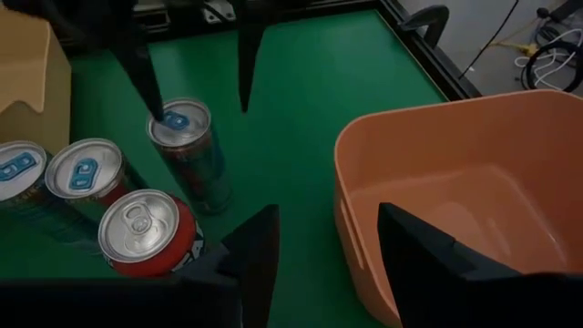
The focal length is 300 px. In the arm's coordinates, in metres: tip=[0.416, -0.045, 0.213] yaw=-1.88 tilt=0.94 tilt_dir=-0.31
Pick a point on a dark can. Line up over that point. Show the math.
Dark can: at (92, 176)
Spot straight below the gripper: (302, 306)
Offset right in the image ≈ -0.157 m
Offset up in the image ≈ 0.066 m
Image right, in the arm's axes = (cos(yaw), sin(yaw)) = (cos(-1.88), sin(-1.88)) = (-0.304, -0.953)
Image up, in the arm's axes = (-sin(yaw), cos(yaw)) = (0.953, -0.304)
Move = offset right × image right + offset up × image up = -0.157 × (-0.304, -0.953) + 0.066 × (0.953, -0.304) = (0.111, 0.130) m
Goal = tip + move = (0.416, -0.045) + (0.111, 0.130) = (0.527, 0.085) m
Distance to move = √(0.111² + 0.130²) = 0.171 m
Lined up before moving (within 0.02 m)? 0.171 ≥ 0.02, so no
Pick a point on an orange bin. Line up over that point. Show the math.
Orange bin: at (472, 162)
Spot straight below the gripper: (302, 306)
Offset right in the image ≈ 0.216 m
Offset up in the image ≈ 0.165 m
Image right, in the arm's axes = (cos(yaw), sin(yaw)) = (cos(-1.88), sin(-1.88)) = (-0.304, -0.953)
Image up, in the arm's axes = (-sin(yaw), cos(yaw)) = (0.953, -0.304)
Move = offset right × image right + offset up × image up = 0.216 × (-0.304, -0.953) + 0.165 × (0.953, -0.304) = (0.092, -0.256) m
Goal = tip + move = (0.416, -0.045) + (0.092, -0.256) = (0.508, -0.301) m
Distance to move = √(0.092² + (-0.256)²) = 0.272 m
Lined up before moving (within 0.02 m)? 0.272 ≥ 0.02, so no
